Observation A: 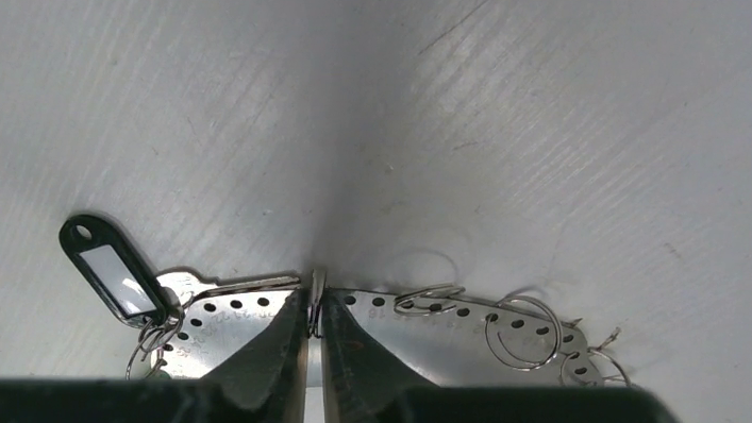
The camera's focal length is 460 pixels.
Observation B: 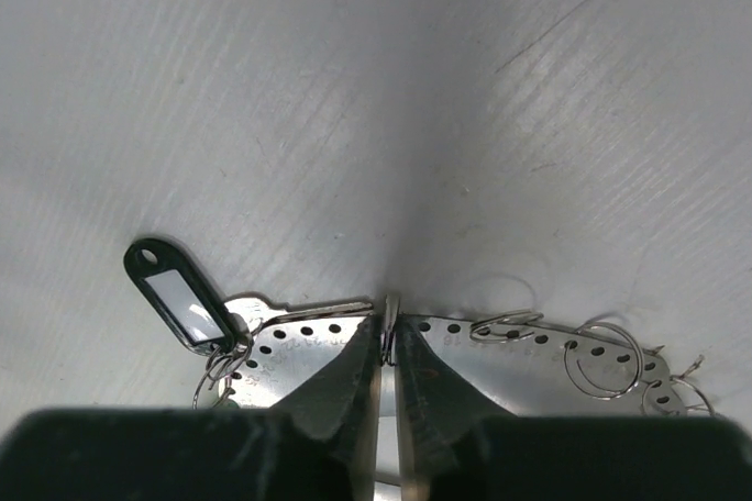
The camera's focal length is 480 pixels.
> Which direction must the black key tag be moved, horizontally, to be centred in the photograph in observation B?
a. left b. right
b
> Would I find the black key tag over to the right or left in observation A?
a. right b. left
b
